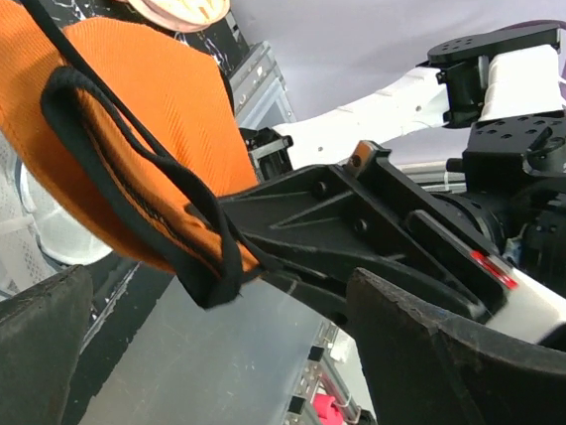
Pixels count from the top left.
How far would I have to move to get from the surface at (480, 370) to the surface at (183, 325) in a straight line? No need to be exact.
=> About 20 in.
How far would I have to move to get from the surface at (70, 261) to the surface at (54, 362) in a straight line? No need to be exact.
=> About 13 in.
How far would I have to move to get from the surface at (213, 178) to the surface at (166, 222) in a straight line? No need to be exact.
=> About 3 in.
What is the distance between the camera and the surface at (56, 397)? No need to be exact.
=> About 4 in.
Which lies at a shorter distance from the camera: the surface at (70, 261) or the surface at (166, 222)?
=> The surface at (166, 222).
